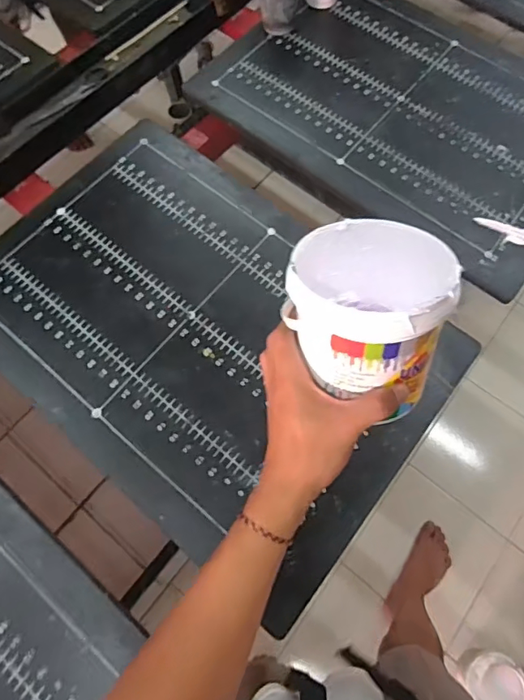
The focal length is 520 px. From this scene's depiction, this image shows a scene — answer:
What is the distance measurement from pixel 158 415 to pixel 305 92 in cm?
53.1

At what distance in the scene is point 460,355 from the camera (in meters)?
0.616

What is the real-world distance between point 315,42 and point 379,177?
29.5 centimetres

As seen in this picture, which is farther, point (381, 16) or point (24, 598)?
point (381, 16)

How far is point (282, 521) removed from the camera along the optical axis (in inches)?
15.24

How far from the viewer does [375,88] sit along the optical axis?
2.493 ft

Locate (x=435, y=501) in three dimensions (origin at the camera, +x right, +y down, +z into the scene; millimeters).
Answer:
(438, 374, 1311)

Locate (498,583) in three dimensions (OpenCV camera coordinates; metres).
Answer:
(0.557, 0.542, 1.236)

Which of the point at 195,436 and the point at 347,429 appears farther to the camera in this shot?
the point at 195,436

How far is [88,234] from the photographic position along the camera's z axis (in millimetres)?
709

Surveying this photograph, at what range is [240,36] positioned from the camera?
0.836 meters

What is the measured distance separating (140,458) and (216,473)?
88 mm

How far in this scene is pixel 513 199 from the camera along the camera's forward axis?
0.684m

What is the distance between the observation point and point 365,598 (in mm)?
1271

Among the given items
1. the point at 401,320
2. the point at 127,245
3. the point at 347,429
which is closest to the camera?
the point at 401,320

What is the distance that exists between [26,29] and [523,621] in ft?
6.281

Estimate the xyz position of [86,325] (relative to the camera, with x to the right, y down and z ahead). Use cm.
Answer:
(-21.9, -3.4, 66.8)

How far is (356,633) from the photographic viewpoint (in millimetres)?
1252

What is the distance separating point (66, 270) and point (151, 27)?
0.447 metres

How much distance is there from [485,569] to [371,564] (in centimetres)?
26.4

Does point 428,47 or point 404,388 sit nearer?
point 404,388

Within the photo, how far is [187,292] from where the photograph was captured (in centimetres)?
67.4

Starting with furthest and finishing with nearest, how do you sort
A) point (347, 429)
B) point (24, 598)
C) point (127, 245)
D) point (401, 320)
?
point (127, 245)
point (24, 598)
point (347, 429)
point (401, 320)
